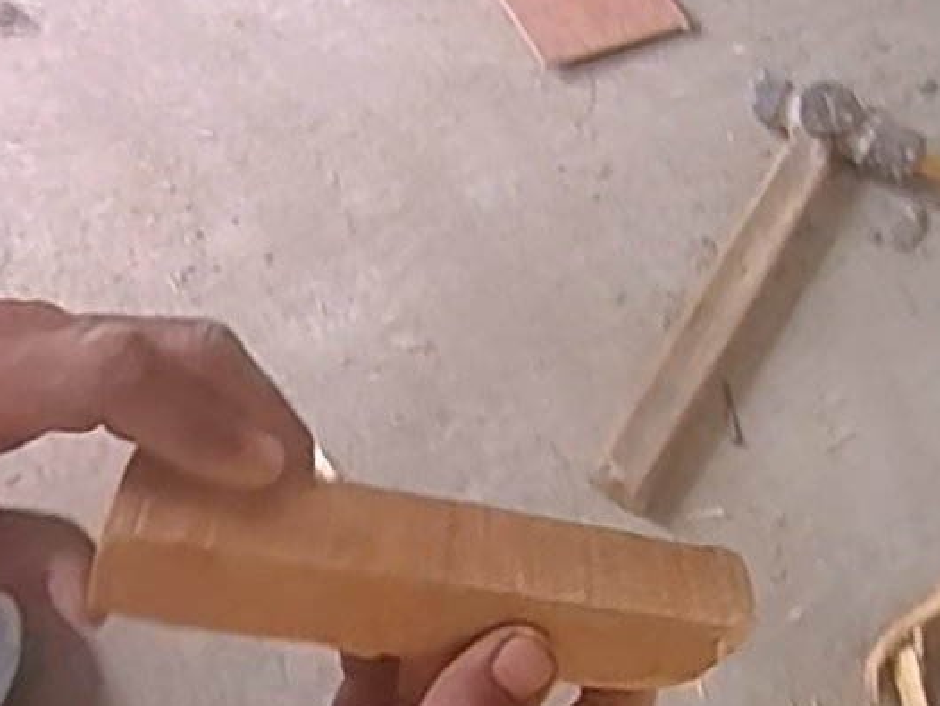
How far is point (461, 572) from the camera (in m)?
0.272
